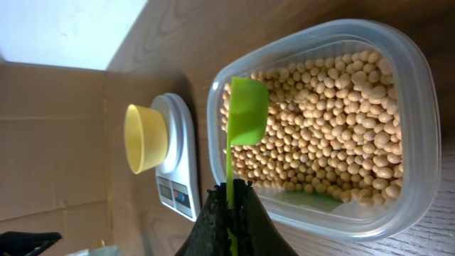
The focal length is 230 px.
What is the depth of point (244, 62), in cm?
18.0
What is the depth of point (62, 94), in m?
0.992
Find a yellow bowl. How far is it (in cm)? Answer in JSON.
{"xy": [146, 131], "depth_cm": 35.5}
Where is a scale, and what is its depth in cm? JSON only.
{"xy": [175, 171], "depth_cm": 40.5}
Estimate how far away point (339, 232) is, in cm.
11.9
